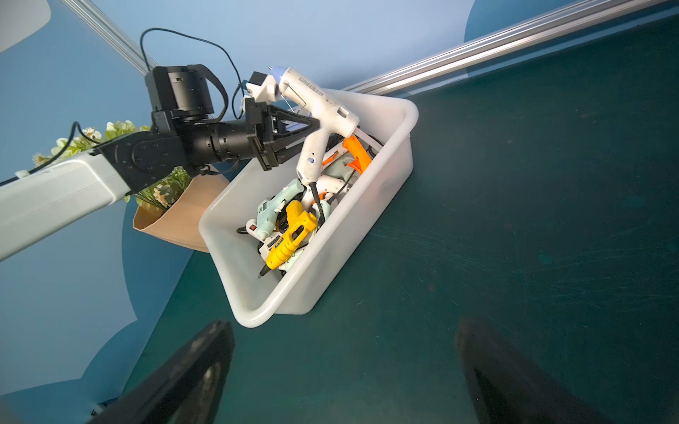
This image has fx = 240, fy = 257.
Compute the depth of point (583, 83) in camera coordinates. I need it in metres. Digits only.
0.398
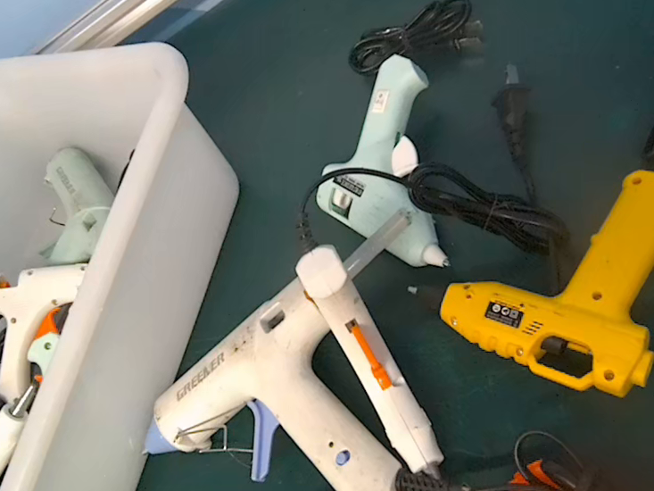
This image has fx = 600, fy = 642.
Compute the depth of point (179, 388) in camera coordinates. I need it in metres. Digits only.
0.395
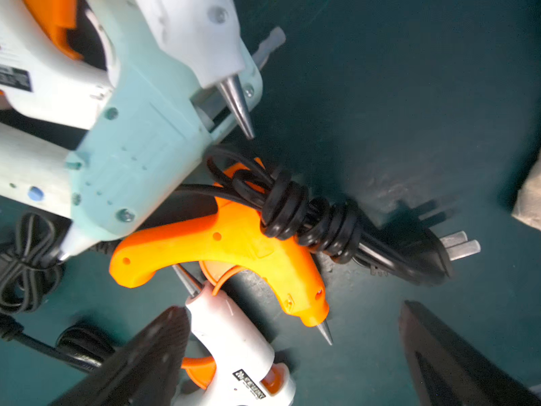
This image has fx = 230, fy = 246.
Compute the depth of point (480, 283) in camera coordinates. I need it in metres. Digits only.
0.143
